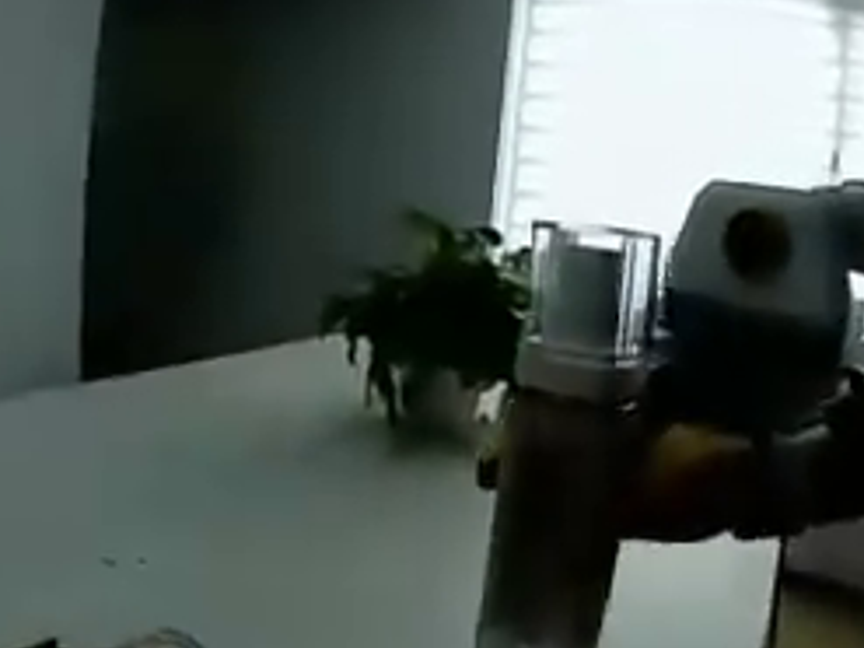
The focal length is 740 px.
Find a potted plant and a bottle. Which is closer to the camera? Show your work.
Potted plant: pixel (435, 320), depth: about 115.3 cm
Bottle: pixel (582, 359), depth: about 16.9 cm
Comparison: 16.9 < 115.3
Closer: bottle
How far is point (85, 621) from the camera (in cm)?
61.2
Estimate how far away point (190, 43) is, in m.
3.32
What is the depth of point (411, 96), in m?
2.79
